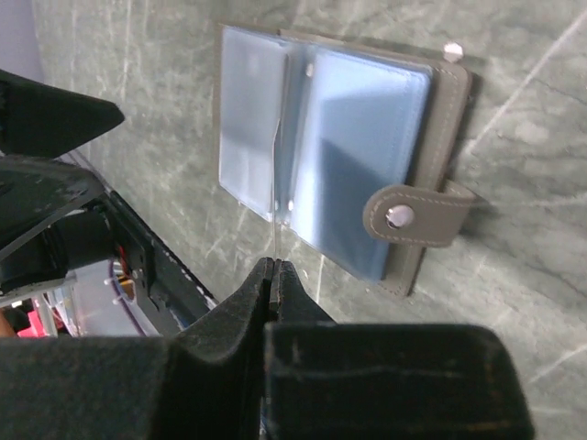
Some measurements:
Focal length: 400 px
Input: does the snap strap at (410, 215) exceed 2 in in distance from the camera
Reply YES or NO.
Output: YES
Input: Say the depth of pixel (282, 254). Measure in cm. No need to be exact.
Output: Roughly 25 cm.
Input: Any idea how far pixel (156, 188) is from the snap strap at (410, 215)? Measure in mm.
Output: That's roughly 295 mm.
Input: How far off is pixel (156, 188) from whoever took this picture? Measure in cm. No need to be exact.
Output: Its depth is about 37 cm.
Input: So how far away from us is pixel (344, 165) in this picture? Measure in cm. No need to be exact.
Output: I'd estimate 18 cm.
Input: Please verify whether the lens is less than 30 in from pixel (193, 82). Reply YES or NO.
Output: YES
